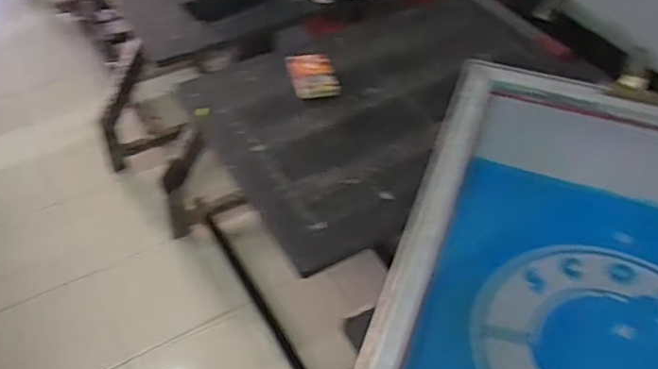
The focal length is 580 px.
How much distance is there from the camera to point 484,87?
2.894ft

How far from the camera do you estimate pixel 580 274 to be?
718 millimetres

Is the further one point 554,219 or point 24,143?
point 24,143

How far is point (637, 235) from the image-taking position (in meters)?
0.74

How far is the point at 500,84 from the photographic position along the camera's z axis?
0.89 meters

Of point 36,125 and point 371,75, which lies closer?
point 371,75

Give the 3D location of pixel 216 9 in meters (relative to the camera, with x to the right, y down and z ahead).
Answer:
(-0.226, -0.351, 1.138)

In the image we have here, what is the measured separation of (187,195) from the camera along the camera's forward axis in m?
1.75

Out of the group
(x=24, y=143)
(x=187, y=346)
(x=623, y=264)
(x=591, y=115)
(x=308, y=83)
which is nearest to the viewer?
(x=623, y=264)

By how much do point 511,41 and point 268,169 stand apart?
55.3cm

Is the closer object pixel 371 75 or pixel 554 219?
pixel 554 219

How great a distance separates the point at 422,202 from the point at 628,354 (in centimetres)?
27.3

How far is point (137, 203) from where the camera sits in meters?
2.07

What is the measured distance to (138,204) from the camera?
6.799ft

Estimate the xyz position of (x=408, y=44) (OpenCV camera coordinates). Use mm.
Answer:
(141, -255, 1078)

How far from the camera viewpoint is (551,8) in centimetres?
113.5

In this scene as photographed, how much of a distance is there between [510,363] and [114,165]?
5.598ft

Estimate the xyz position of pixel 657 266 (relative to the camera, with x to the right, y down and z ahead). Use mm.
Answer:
(377, 95, 721)

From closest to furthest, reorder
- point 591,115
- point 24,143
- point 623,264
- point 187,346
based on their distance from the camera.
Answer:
point 623,264 < point 591,115 < point 187,346 < point 24,143

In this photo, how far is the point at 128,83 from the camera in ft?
5.59

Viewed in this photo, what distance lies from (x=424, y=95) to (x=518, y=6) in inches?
13.26

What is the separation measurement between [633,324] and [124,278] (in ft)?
4.75

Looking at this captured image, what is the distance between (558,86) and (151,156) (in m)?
1.52
